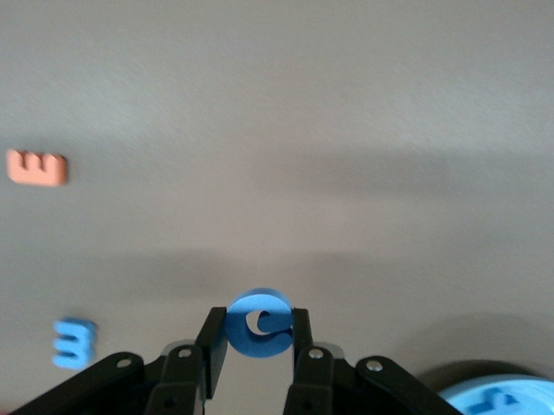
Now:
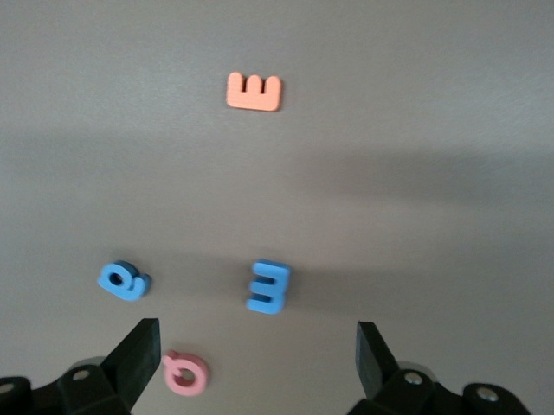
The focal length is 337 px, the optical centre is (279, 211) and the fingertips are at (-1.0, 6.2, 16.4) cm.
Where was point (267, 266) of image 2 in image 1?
[67, 325]
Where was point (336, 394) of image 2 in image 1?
out of view
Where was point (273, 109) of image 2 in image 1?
[55, 184]
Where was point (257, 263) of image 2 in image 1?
[55, 323]
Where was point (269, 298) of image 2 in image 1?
[73, 354]
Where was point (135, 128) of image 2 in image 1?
out of view
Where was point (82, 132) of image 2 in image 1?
out of view
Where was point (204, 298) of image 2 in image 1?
[10, 359]
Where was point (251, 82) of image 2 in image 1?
[30, 159]
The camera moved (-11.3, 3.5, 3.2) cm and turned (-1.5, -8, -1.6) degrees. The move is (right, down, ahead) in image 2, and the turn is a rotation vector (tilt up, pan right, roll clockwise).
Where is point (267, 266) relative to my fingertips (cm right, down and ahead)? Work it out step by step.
In image 1: (67, 325)
Lens distortion: small
Without the rotation = (67, 325) rotated by (1.5, 8, 1.6) degrees = (126, 303)
Parallax in x = 126 - 267 = -141 px
Pixels from centre = 126 - 279 = -153 px
Depth = (focal length · move right - pixels from centre · move ahead) / parallax = (337 · (-11.3) - (-153) · 3.2) / (-141) = (-3808.1 - (-489.6)) / (-141) = -3318.5 / (-141) = 23.5 cm
Right of the camera = (x - centre x) · depth / focal length = (267 - 279) · 23.5 / 337 = -0.8 cm
Down from the camera = (y - centre y) · depth / focal length = (266 - 211) · 23.5 / 337 = 3.8 cm
From the fingertips = (right, down, depth) - fingertips = (-0.8, 3.8, 23.5) - (-1.0, 6.2, 16.4) = (0.2, -2.4, 7.1) cm
Between the fingers? no
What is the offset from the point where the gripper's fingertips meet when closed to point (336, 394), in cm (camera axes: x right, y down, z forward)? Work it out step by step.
In image 1: out of view, so can't triangulate
Depth by eye ≈ 25.4 cm
Right of the camera ≈ 4.3 cm
Down from the camera ≈ 14.0 cm
From the fingertips = (right, down, depth) - fingertips = (4.3, 14.0, 25.4) - (-1.0, 6.2, 16.4) = (5.3, 7.8, 9.0) cm
Between the fingers? no
